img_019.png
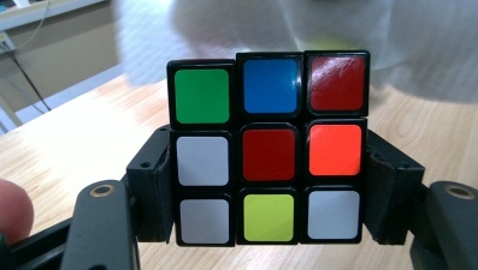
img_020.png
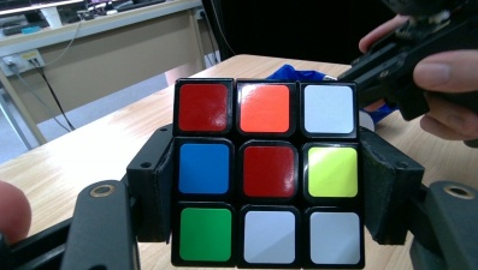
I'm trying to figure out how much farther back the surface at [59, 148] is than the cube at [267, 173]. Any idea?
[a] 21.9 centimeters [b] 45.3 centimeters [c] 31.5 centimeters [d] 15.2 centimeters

[c]

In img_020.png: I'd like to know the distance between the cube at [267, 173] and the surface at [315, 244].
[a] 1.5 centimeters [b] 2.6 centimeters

[b]

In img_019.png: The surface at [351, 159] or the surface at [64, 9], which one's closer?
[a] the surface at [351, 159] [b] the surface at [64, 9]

[a]

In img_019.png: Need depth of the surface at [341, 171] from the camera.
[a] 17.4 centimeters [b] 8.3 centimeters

[b]

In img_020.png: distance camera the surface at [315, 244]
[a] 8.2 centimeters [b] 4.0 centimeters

[a]

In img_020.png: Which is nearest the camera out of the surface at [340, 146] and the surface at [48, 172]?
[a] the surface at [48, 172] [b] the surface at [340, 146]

[b]

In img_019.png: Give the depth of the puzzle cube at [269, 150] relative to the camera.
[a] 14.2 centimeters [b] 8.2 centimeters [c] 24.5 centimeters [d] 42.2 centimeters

[b]

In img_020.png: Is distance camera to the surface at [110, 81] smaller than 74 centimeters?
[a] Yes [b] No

[b]

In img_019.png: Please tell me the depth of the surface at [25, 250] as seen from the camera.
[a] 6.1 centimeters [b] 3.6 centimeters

[a]

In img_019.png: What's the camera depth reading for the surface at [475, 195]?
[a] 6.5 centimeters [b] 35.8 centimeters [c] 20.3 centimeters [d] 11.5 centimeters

[a]

